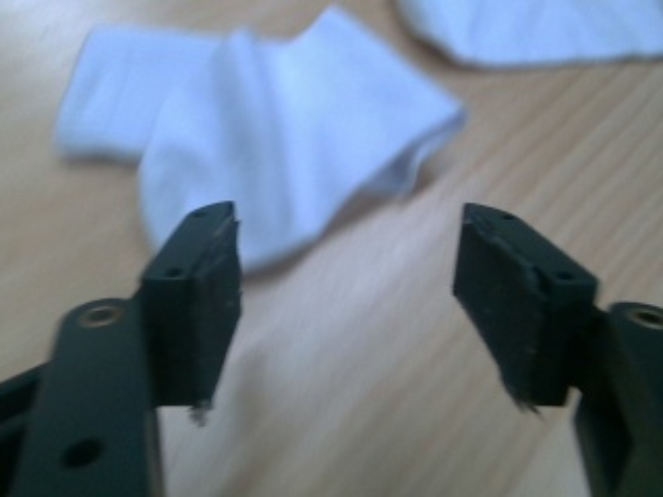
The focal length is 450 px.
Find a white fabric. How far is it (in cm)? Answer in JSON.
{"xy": [274, 125], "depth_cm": 17.4}
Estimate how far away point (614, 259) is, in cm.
16.7
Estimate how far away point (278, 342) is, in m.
0.144
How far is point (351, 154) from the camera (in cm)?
16.9
